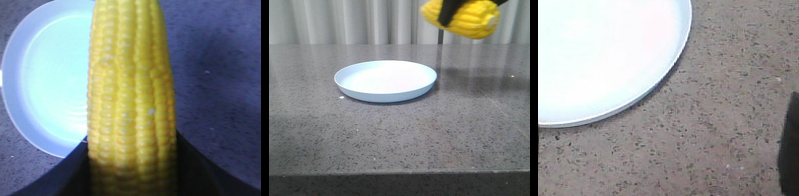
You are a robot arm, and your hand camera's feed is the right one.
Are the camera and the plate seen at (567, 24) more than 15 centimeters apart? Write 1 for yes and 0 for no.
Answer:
1
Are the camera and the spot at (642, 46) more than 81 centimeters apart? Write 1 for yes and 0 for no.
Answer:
0
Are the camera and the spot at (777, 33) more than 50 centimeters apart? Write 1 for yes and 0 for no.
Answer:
0
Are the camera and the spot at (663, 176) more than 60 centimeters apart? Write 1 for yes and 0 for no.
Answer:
0
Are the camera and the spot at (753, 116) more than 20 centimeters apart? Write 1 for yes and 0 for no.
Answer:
1
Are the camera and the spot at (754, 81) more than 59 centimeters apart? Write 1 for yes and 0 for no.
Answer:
0
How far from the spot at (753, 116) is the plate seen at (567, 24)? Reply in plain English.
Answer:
~15.7 centimeters
